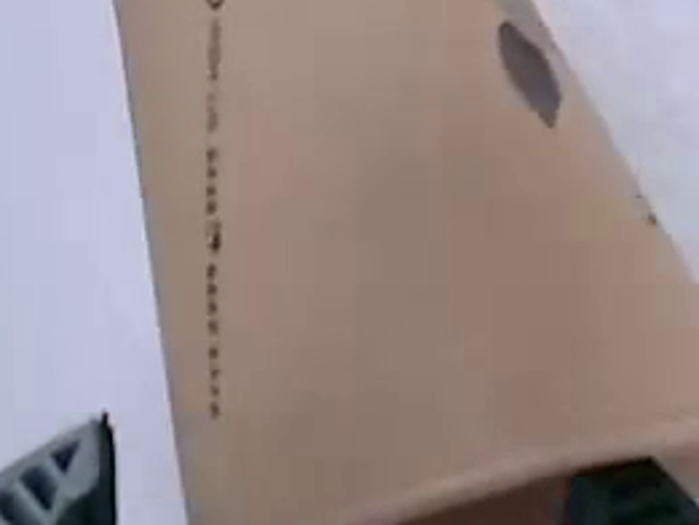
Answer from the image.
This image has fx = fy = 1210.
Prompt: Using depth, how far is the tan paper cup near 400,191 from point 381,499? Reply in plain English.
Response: About 29 mm, straight-line.

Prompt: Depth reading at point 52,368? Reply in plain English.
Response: Around 270 mm.

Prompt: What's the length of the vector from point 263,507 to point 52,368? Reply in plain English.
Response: ~163 mm

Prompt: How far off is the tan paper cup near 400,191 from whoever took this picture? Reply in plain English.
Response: It's about 119 mm away.

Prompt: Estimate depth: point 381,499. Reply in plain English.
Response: Its depth is about 112 mm.

